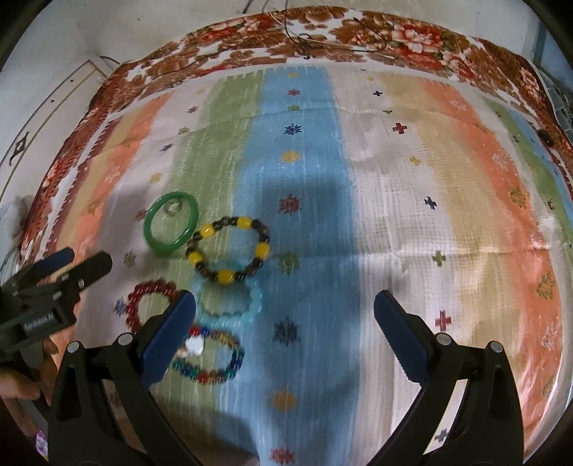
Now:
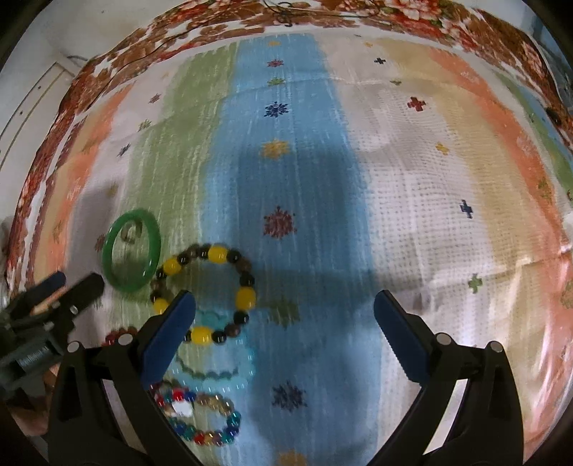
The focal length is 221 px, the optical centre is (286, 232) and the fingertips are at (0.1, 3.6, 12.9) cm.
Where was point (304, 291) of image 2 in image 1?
[304, 248]
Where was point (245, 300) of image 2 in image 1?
[262, 251]
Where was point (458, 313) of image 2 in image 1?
[424, 278]
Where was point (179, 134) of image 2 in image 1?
[218, 140]
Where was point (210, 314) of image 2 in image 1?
[233, 263]
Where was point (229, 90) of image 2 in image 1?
[257, 111]
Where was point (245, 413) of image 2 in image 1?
[248, 348]
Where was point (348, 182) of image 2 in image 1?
[339, 180]
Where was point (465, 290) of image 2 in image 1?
[429, 261]
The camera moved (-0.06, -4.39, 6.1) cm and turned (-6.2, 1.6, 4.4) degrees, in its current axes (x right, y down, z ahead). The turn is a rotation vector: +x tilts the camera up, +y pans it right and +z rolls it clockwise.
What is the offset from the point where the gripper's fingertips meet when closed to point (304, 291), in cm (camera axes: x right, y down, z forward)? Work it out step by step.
Match in image 1: (304, 248)
Lens distortion: small
Without the rotation = (304, 248) rotated by (6.2, -1.6, -4.4) degrees = (298, 223)
Parallax in y = 223 − 291 = -68 px
Pixels from centre = 223 − 232 = -9 px
Depth = (focal length × move down − pixels from centre × move ahead) / parallax = (221 × (-4.39) − (-9) × 6.1) / (-68) = (-970.19 − (-54.9)) / (-68) = -915.29 / (-68) = 13.5 cm
Right of the camera = (x − centre x) × depth / focal length = (304 − 286) × 13.5 / 221 = 1.1 cm
Down from the camera = (y − centre y) × depth / focal length = (291 − 232) × 13.5 / 221 = 3.6 cm
From the fingertips = (right, down, depth) − fingertips = (1.1, 3.6, 13.5) − (0.1, 3.6, 12.9) = (1.0, 0.0, 0.6) cm
Between the fingers? maybe
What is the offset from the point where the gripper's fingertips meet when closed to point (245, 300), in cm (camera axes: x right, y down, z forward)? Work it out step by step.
Match in image 1: (262, 251)
Lens distortion: small
Without the rotation = (262, 251) rotated by (6.2, -1.6, -4.4) degrees = (256, 229)
Parallax in y = 229 − 300 = -71 px
Pixels from centre = 229 − 232 = -3 px
Depth = (focal length × move down − pixels from centre × move ahead) / parallax = (221 × (-4.39) − (-3) × 6.1) / (-71) = (-970.19 − (-18.3)) / (-71) = -951.89 / (-71) = 13.4 cm
Right of the camera ≈ -2.6 cm
Down from the camera ≈ 4.4 cm
From the fingertips = (right, down, depth) − fingertips = (-2.6, 4.4, 13.4) − (0.1, 3.6, 12.9) = (-2.7, 0.8, 0.5) cm
Between the fingers? maybe
